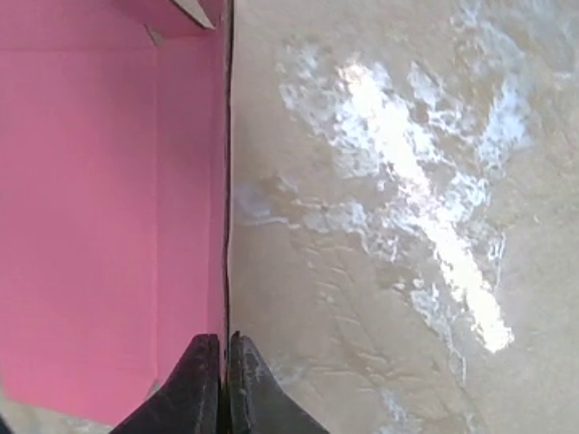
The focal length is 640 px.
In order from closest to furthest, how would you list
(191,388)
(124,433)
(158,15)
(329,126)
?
(124,433), (191,388), (158,15), (329,126)

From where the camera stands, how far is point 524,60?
24.4cm

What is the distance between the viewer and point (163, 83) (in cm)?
23.3

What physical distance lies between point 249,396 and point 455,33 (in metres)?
0.18

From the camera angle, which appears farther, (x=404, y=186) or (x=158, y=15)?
(x=404, y=186)

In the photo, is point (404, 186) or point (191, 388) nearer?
point (191, 388)

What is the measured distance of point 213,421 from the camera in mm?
90

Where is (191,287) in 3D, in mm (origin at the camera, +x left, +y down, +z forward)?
(38, 28, 244)

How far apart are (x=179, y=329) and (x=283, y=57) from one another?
112 millimetres

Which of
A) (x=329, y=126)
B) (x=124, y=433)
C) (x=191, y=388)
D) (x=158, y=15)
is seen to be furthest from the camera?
(x=329, y=126)

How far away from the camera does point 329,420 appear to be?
0.860 feet

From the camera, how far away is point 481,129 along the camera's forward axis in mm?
247

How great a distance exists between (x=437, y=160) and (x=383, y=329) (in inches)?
2.74

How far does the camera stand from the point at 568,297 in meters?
0.26

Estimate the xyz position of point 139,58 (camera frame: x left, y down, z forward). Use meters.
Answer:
(0.055, -0.057, 0.233)

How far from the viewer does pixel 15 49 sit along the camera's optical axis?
236 millimetres

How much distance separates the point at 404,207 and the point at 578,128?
69 millimetres

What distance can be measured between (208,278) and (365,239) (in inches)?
2.47

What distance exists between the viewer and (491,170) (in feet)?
0.82

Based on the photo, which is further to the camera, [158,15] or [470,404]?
[470,404]

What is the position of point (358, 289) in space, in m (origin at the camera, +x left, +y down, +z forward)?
(-0.027, 0.029, 0.255)

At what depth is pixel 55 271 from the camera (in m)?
0.25

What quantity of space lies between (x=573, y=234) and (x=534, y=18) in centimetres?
8.1
